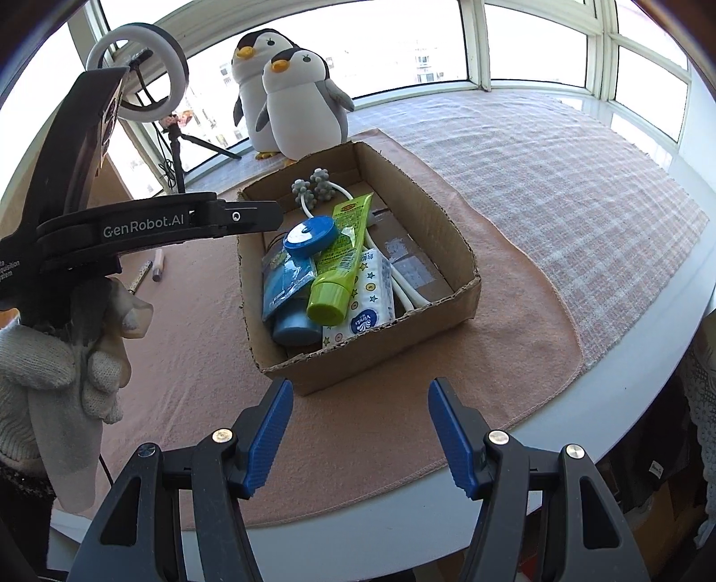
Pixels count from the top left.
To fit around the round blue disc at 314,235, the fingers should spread 0.048 meters.
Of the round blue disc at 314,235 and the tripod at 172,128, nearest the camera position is the round blue disc.
